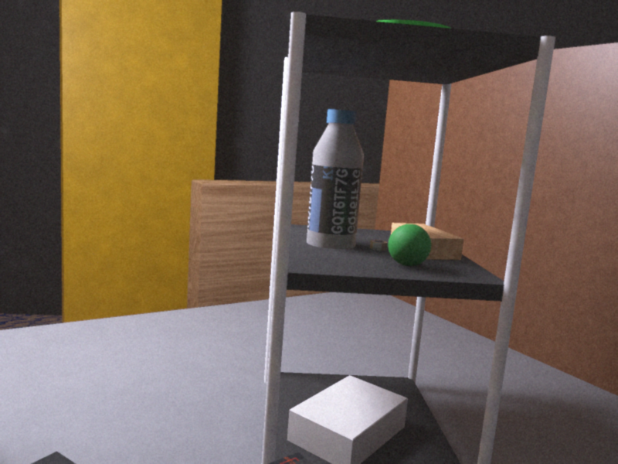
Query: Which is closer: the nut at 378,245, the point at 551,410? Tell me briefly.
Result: The nut at 378,245, by the look of it.
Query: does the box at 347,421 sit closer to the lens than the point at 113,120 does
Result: Yes.
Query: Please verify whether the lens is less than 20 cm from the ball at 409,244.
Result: No.
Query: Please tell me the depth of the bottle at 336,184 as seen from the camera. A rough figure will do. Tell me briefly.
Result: Maybe 53 cm.
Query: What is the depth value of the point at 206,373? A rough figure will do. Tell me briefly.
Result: Approximately 72 cm.
